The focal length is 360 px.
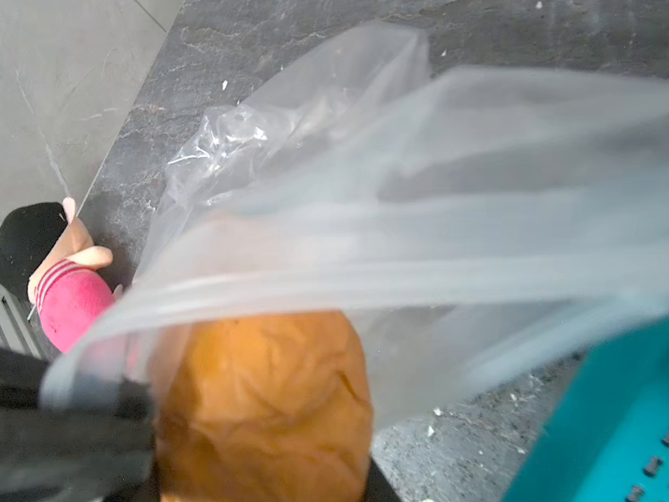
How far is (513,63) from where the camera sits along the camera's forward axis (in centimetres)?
26.4

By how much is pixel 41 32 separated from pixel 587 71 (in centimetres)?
53.9

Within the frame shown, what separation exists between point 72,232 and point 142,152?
0.119 metres

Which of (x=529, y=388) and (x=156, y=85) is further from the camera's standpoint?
(x=156, y=85)

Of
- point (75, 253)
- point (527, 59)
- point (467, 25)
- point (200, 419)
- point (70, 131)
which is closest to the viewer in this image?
point (200, 419)

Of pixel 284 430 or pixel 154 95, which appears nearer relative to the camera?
pixel 284 430

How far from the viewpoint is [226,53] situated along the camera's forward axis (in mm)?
377

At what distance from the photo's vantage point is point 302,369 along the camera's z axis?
0.234ft

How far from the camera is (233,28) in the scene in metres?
0.380

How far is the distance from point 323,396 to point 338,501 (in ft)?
0.058

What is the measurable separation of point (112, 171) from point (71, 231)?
0.099 metres

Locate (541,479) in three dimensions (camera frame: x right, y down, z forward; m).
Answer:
(0.060, 0.064, 0.125)

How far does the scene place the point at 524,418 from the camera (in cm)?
22.0

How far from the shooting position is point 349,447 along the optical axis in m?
0.072

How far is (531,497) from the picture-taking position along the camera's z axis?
12.4 cm

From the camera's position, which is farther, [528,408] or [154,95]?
[154,95]

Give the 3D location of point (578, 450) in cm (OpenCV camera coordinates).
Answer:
(6.9, 5.4, 12.4)

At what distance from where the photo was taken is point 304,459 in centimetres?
6.8

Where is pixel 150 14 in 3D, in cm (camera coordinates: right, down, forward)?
(-26.3, -31.7, 47.3)

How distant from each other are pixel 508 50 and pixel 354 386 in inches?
10.38

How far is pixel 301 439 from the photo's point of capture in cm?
6.8

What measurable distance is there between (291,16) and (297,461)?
378 mm

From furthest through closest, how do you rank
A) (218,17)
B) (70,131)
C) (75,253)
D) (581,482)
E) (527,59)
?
(70,131)
(218,17)
(75,253)
(527,59)
(581,482)
